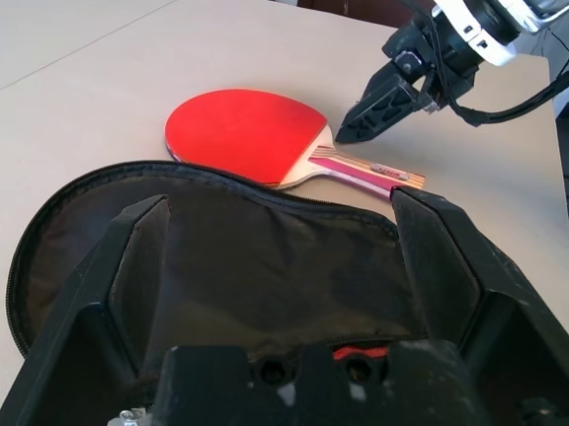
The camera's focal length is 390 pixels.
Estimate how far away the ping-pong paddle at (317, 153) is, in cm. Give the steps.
Real span: about 25.4 cm
Edge pixels: (174, 112), (422, 183)
Apparent span = sqrt((422 - 174)^2 + (183 - 112)^2) = 258 px
Depth = focal length * real span / apparent span = 390 * 25.4 / 258 = 38.4 cm
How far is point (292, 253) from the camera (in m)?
0.289
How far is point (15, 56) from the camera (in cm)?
48.6
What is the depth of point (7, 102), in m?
0.412
